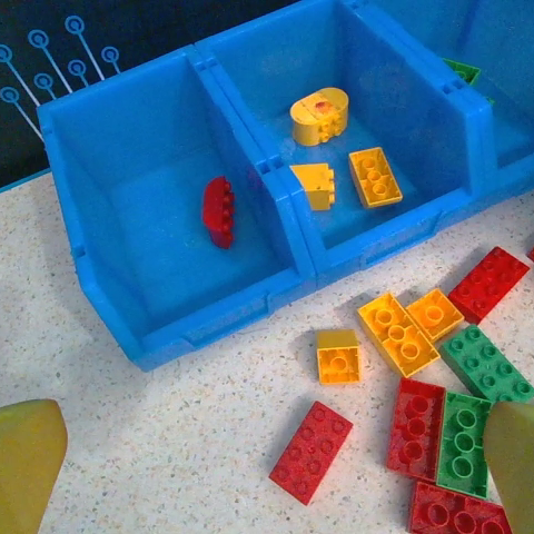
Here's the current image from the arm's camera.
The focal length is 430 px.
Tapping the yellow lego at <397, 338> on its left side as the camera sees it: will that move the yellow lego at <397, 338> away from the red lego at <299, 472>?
yes
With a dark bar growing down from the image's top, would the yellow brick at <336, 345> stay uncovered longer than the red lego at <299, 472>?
no
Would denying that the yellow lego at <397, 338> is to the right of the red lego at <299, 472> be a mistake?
yes
